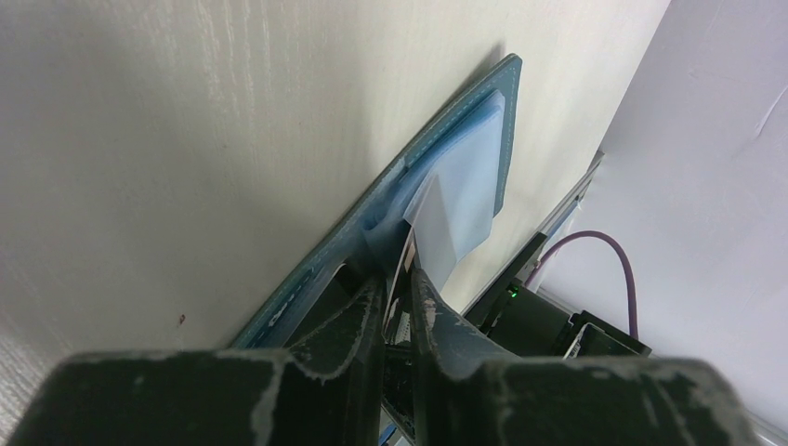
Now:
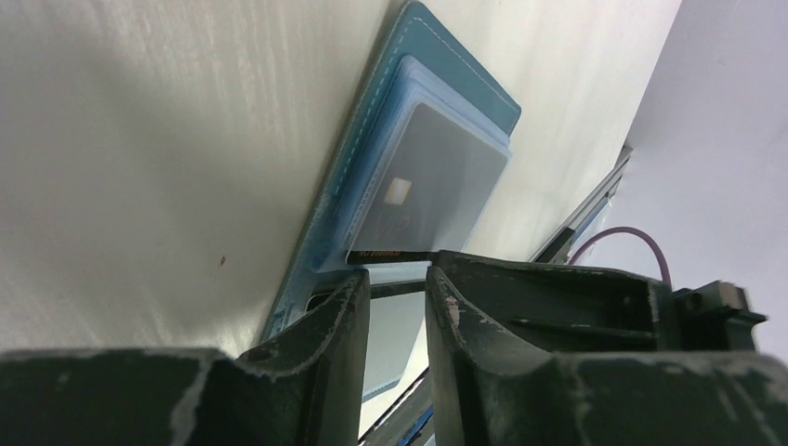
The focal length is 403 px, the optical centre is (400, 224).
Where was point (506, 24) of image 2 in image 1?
[509, 37]
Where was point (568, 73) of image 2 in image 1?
[559, 86]
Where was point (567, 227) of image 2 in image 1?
[539, 232]
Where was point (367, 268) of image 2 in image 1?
moved
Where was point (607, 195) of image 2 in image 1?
[577, 198]
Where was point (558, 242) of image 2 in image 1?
[531, 247]
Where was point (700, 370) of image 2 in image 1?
on the gripper
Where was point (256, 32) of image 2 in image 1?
[238, 49]
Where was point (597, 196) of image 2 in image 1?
[569, 200]
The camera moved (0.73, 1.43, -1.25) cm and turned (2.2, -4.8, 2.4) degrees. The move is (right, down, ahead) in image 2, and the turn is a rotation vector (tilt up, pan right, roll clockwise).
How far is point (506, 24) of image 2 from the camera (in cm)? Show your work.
Same point in image 1: (509, 37)
Lens distortion: small
Without the rotation = (509, 37) rotated by (-2.2, 4.8, -2.4) degrees = (536, 46)
Disparity in x = 536 - 506 = 30 px
Pixels from centre = 536 - 400 = 136 px
Depth = (focal length * move right - pixels from centre * move ahead) / disparity = (403 * 0.73 - 136 * (-1.25)) / 30 = (294.19 - (-170)) / 30 = 464.19 / 30 = 15.5 cm
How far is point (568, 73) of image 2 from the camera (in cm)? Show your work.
Same point in image 1: (559, 86)
Lens distortion: small
Without the rotation = (559, 86) rotated by (-2.2, 4.8, -2.4) degrees = (591, 91)
Disparity in x = 591 - 568 = 23 px
Pixels from centre = 591 - 400 = 191 px
Depth = (focal length * move right - pixels from centre * move ahead) / disparity = (403 * 0.73 - 191 * (-1.25)) / 23 = (294.19 - (-238.75)) / 23 = 532.94 / 23 = 23.2 cm
